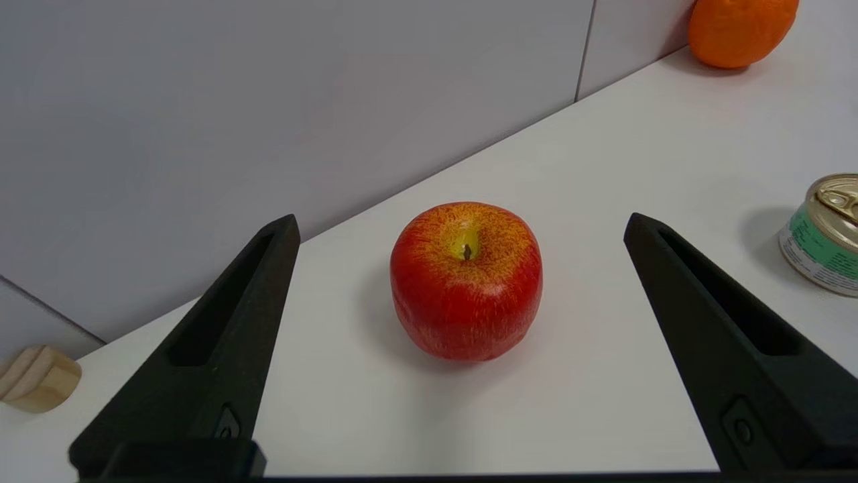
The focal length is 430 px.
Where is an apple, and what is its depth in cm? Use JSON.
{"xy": [466, 260], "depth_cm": 20.3}
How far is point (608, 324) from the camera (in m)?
0.251
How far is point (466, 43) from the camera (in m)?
0.284
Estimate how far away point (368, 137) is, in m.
0.291
